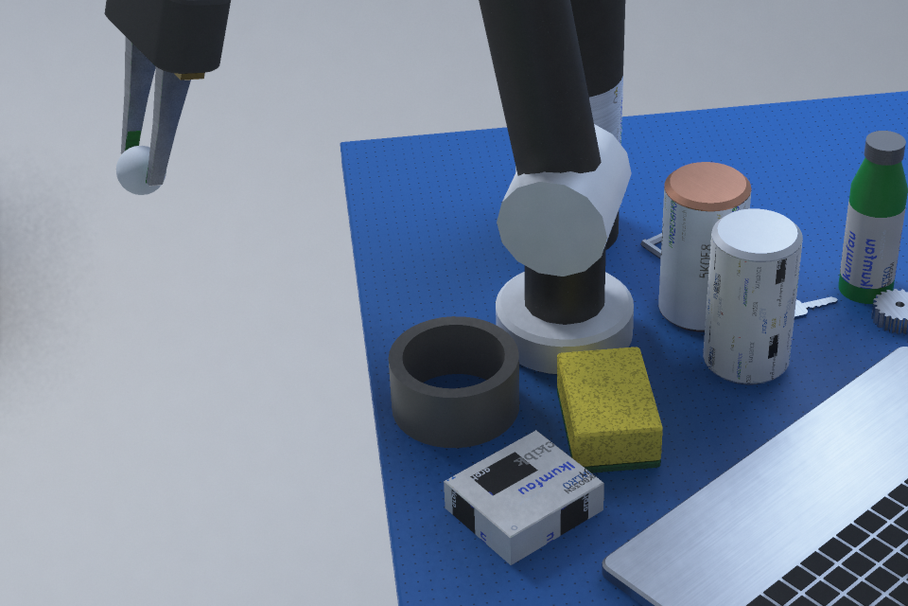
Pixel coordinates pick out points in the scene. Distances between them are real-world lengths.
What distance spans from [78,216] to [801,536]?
2146 mm

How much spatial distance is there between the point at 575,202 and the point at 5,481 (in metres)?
1.522

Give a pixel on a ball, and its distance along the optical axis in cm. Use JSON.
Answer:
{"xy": [134, 170], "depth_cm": 136.0}

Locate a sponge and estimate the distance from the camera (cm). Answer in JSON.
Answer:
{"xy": [609, 410], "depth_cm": 122.4}

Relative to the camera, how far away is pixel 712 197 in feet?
4.227

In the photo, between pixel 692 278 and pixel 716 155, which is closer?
pixel 692 278

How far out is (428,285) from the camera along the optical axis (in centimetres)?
141.7

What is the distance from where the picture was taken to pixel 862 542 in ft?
3.759

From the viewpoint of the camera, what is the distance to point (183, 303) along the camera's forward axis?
9.345 feet

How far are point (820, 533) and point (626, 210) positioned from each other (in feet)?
1.404

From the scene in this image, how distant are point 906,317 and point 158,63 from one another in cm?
60.9

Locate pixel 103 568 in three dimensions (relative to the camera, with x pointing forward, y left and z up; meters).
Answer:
(2.359, 0.484, -0.366)

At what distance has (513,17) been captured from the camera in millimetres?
1166

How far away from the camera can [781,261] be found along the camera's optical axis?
4.039 feet

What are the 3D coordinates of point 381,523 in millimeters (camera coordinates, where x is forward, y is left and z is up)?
(2413, 102, -311)

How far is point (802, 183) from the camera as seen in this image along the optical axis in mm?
1523

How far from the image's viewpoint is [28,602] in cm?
231.1

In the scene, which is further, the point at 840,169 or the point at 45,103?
the point at 45,103

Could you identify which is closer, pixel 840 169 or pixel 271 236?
pixel 840 169
